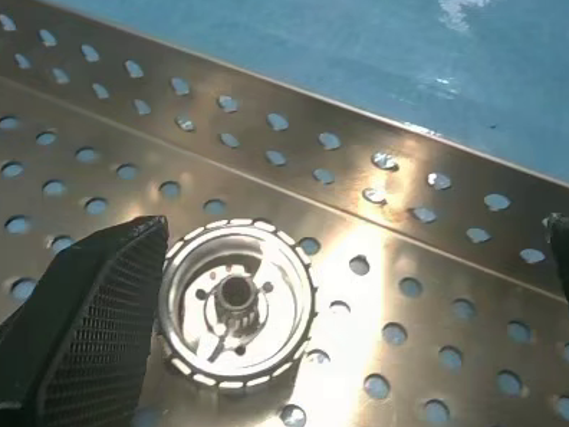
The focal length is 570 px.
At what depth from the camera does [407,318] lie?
0.521 feet

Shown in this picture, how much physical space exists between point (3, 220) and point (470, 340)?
138mm

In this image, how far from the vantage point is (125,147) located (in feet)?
0.617

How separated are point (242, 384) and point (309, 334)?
0.026 meters

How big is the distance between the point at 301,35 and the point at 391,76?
0.043 meters

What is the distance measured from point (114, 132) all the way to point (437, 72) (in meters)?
0.127

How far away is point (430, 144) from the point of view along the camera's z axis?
158 mm

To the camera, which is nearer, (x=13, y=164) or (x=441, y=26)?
(x=13, y=164)

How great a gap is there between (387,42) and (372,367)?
14.1 centimetres

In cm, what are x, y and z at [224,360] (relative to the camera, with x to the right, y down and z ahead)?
(-1.4, 3.4, 13.7)

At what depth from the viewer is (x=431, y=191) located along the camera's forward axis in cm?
16.5

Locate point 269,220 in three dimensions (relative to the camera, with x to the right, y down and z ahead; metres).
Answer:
(-0.005, 0.002, 0.174)

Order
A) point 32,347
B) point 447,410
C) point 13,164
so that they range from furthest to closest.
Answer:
point 13,164 > point 447,410 > point 32,347

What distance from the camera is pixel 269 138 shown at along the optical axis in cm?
17.9

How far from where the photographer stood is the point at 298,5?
24.6 centimetres

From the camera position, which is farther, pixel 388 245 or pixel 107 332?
pixel 388 245

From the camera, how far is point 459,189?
0.531 feet

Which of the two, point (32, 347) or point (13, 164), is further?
point (13, 164)

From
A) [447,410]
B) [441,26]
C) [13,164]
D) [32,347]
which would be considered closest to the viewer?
[32,347]

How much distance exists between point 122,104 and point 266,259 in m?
0.082

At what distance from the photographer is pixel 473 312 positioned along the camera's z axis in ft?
0.522

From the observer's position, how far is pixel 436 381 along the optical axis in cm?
14.9

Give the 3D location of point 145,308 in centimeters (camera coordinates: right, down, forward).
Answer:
(-2.2, 1.5, 9.1)
